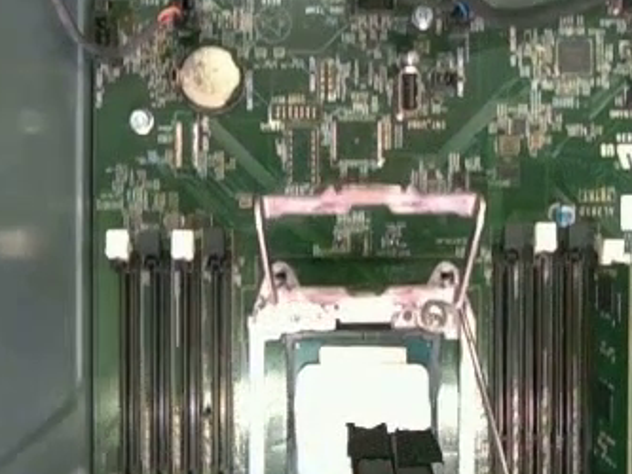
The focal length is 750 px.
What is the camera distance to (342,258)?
25.6cm

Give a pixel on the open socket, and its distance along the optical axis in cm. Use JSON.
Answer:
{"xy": [274, 416], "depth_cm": 26.0}

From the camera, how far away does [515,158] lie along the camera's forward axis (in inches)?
9.92

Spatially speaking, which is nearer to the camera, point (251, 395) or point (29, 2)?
point (29, 2)

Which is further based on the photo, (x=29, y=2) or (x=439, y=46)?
(x=439, y=46)

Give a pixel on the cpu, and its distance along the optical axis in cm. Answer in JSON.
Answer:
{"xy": [342, 393], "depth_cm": 25.2}

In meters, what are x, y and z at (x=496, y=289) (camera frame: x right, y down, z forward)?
(0.061, 0.017, 0.252)

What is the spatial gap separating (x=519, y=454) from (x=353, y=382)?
63 millimetres

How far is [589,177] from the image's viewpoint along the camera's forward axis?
0.252 meters

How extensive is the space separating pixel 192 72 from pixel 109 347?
0.317ft

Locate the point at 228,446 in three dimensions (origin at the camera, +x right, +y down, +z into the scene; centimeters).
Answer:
(-2.9, 7.0, 26.1)

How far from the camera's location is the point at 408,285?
0.255 m

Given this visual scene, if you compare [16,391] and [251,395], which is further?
[251,395]

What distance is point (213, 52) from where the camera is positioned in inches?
9.66

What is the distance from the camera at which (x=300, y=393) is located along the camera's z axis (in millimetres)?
253

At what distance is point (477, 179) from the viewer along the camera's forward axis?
0.253 meters

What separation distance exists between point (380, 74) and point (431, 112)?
0.022 meters

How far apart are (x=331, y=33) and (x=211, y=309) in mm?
102

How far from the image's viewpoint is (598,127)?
9.86 inches
